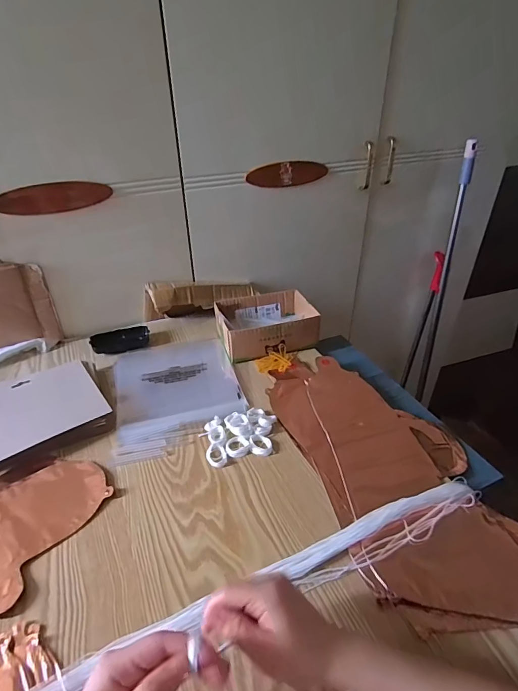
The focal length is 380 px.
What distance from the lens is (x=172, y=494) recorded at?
50.3 centimetres

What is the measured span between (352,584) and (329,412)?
0.826ft

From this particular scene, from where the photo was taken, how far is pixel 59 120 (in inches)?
25.48

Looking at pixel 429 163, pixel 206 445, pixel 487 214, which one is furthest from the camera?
pixel 487 214

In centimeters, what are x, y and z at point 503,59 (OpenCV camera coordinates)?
(61.5, -71.9, 96.3)

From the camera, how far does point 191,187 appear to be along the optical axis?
30.51 inches

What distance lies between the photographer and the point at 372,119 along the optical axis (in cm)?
85.0

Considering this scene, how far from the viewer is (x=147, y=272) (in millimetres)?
825

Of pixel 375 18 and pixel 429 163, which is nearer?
pixel 375 18

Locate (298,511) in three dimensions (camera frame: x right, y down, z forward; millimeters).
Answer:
(50, 209, 483)

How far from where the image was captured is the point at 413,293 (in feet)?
4.014

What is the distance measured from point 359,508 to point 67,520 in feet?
1.188

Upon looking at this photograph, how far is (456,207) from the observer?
3.378ft

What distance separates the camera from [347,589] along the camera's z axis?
0.407 meters

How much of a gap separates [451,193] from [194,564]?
1043mm

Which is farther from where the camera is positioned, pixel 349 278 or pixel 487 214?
pixel 487 214

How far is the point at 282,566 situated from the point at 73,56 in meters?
0.801

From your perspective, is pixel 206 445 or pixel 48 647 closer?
pixel 48 647

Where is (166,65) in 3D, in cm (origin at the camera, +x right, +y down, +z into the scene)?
(-15.8, -48.1, 65.9)

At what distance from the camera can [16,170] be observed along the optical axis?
2.122 feet

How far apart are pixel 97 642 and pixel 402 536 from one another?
34.0cm

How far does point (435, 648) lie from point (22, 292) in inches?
32.06

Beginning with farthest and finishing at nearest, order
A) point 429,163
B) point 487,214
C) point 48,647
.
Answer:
point 487,214, point 429,163, point 48,647
